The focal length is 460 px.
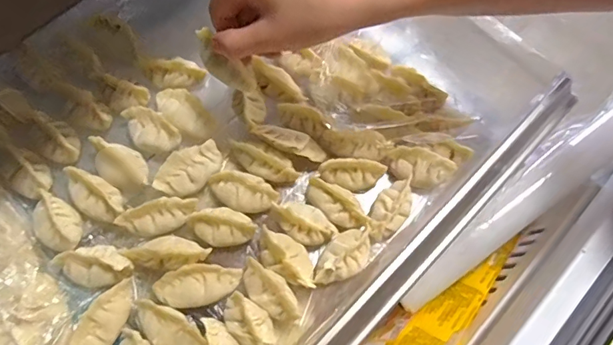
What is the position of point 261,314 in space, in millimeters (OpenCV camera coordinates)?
(-34, 106, 338)

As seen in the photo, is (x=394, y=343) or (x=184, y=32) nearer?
(x=394, y=343)

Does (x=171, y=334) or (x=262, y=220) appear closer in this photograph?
(x=171, y=334)

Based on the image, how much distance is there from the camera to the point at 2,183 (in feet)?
1.174

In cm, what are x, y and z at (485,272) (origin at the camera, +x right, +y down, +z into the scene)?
(15.4, 8.6, 39.5)

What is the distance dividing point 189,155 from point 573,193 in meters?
0.336

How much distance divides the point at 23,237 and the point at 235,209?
161mm

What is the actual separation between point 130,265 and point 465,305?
0.871ft

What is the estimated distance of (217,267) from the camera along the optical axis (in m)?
0.348

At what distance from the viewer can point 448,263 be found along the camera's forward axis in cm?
37.6

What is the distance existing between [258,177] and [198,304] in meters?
0.112

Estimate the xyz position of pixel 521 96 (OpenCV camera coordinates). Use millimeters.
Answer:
(175, -62, 380)

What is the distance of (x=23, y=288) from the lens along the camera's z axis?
321 millimetres

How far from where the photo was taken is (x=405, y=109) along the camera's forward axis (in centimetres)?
40.9

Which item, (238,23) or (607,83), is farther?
(607,83)

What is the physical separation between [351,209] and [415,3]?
6.29 inches

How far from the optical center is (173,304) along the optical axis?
1.116 feet

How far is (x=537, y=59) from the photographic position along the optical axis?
14.40 inches

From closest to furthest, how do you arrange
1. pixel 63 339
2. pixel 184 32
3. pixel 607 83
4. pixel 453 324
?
pixel 63 339 → pixel 453 324 → pixel 184 32 → pixel 607 83

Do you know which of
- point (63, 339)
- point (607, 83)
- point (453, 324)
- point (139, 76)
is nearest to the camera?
point (63, 339)

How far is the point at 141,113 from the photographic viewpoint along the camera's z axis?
1.251 ft

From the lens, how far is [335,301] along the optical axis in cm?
36.6

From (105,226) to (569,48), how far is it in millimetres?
523
